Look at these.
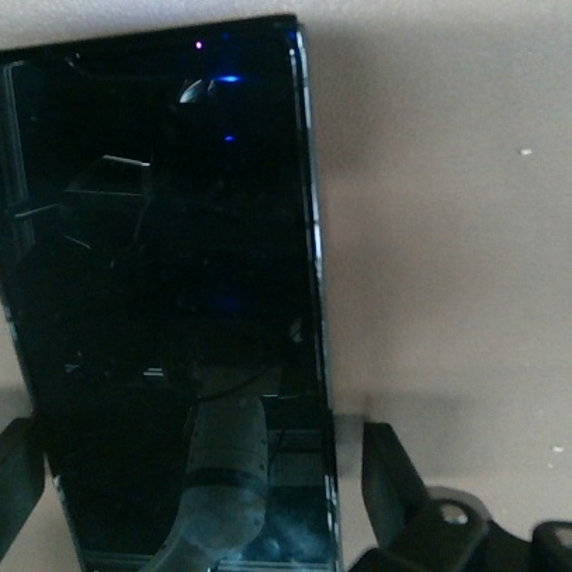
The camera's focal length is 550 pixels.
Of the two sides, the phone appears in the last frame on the left.
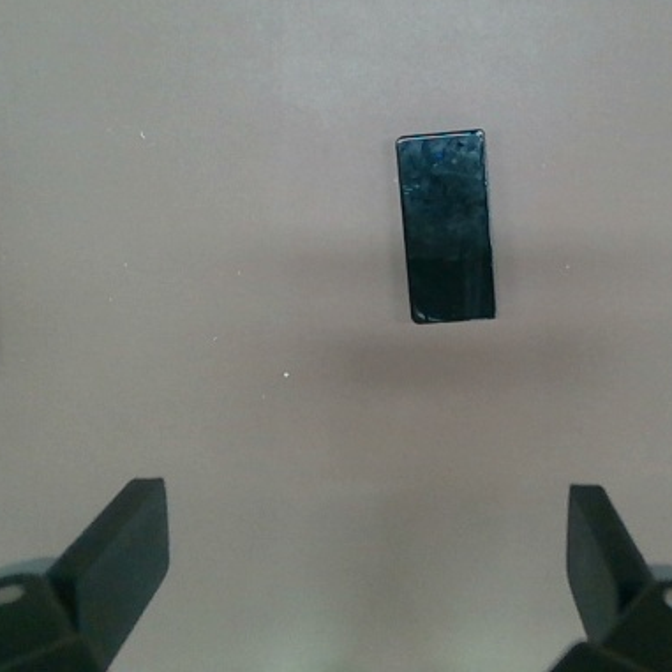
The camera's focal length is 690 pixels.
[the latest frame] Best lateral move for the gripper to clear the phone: left.
